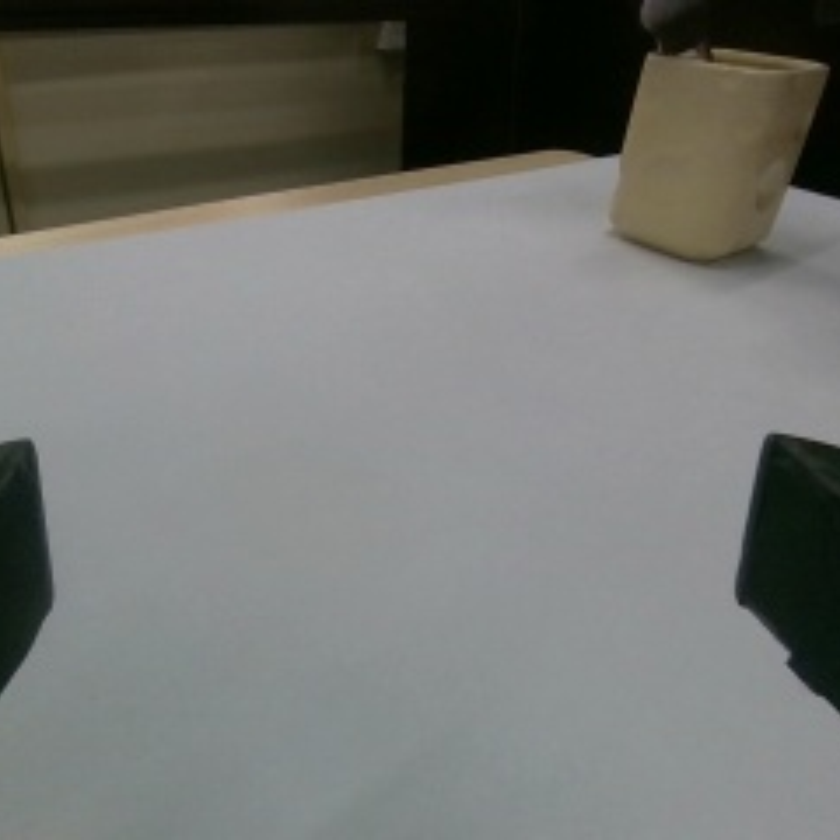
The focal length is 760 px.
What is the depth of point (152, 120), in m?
1.529
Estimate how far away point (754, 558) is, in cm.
9.1
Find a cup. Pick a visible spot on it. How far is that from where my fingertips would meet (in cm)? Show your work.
Where the fingertips would meet: pixel (384, 471), depth ≈ 11.4 cm
Cup: pixel (722, 113), depth ≈ 41.1 cm
Forward = object depth − fingertip depth = 41.1 − 11.4 = 29.7 cm
Right of the fingertips ≈ 21.0 cm
Down from the fingertips ≈ -17.5 cm
Total distance = √(forward² + right² + down²) = √(29.7² + 21.0² + (-17.5)²) = 40.4 cm
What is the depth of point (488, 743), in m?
0.181
